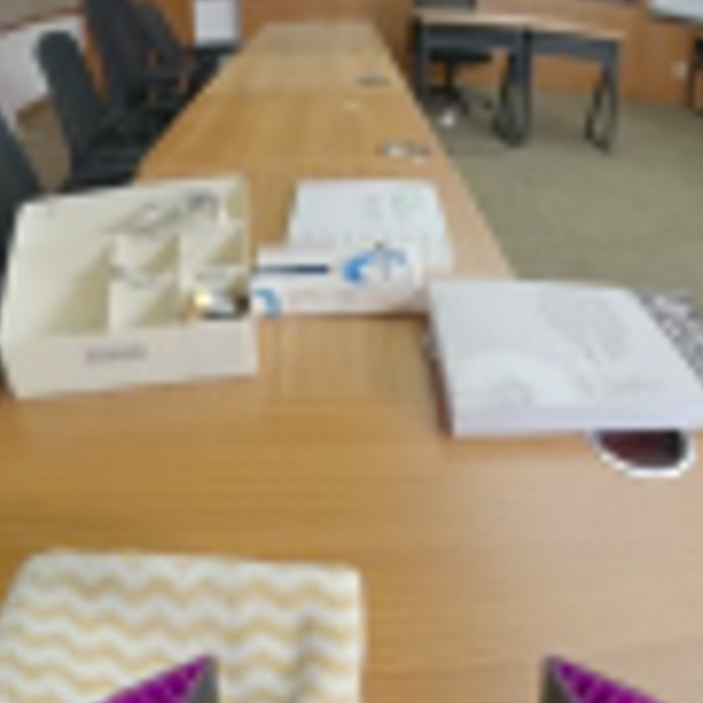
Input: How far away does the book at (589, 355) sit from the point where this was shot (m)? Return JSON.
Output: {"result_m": 0.53}
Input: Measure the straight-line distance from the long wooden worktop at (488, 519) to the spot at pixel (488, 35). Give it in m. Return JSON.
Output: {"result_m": 3.72}
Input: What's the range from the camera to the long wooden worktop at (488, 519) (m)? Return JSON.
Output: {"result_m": 0.42}
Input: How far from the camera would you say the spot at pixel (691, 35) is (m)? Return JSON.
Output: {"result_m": 5.14}
